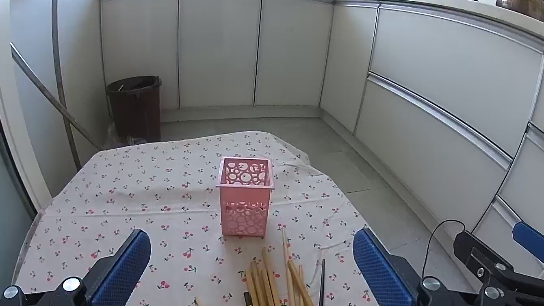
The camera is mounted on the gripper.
Does the pink perforated holder at 246,198 fit in 0.1m of space side to side? Write 1 for yes and 0 for no.
1
What is the true length of the pink perforated holder at 246,198, not its size in pixels? Answer in metres. Reply in plain English.
The physical length of the pink perforated holder at 246,198 comes to roughly 0.126m.
Now determine: the dark bin at 135,107 or the cherry-print tablecloth at 156,198, which is farther from the camera? Reply in plain English.
Of the dark bin at 135,107 and the cherry-print tablecloth at 156,198, the one with the larger depth is the dark bin.
What's the depth of the leaning pole at 58,60 in this frame? Answer in metres. Reply in plain English.
Along the camera's viewing axis, the leaning pole at 58,60 is 0.499m out.
